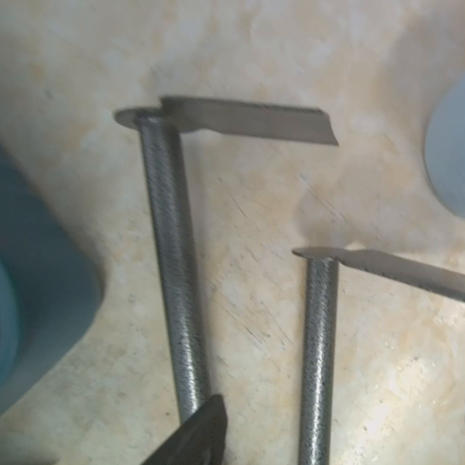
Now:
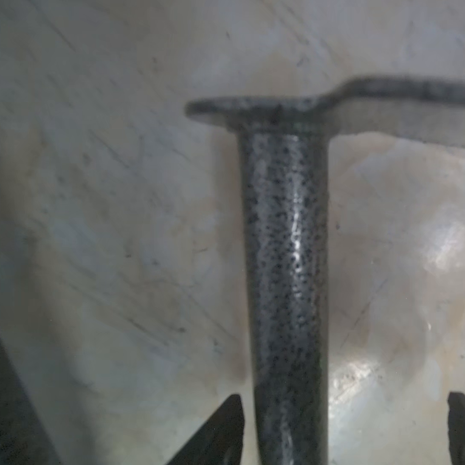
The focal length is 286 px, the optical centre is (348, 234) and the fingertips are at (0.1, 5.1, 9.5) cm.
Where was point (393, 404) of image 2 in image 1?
[369, 388]
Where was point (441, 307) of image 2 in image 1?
[394, 335]
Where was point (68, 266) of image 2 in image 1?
[226, 301]
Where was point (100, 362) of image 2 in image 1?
[230, 348]
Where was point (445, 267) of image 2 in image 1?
[395, 314]
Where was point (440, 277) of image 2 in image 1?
[393, 319]
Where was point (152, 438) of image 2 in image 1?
[246, 391]
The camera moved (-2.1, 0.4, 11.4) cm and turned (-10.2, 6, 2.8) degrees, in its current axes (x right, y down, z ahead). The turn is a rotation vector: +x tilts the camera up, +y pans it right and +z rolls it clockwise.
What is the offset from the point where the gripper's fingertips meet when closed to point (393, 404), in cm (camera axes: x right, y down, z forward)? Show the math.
In image 1: (369, 388)
Lens distortion: small, but non-square pixels can throw off triangulation
Estimated depth: about 11.3 cm
Right of the camera: about 1.8 cm
Down from the camera: about 6.2 cm
From the fingertips = (right, down, depth) - fingertips = (1.8, 6.2, 11.3) - (0.1, 5.1, 9.5) = (1.7, 1.1, 1.8) cm
Between the fingers? no
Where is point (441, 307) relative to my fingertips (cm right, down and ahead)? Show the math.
In image 1: (394, 335)
Lens distortion: small
With the camera's turn undone = (394, 335) rotated by (10.2, -6, -2.8) degrees = (366, 278)
Parallax in x = 366 - 441 = -75 px
Pixels from centre = 366 - 348 = 18 px
Depth = (focal length * move right - pixels from centre * move ahead) / parallax = (286 * (-2.1) - 18 * 11.4) / (-75) = (-600.6 - 205.2) / (-75) = -805.8 / (-75) = 10.7 cm
Right of the camera: about 3.5 cm
Down from the camera: about 2.5 cm
From the fingertips = (right, down, depth) - fingertips = (3.5, 2.5, 10.7) - (0.1, 5.1, 9.5) = (3.4, -2.6, 1.2) cm
Between the fingers? no
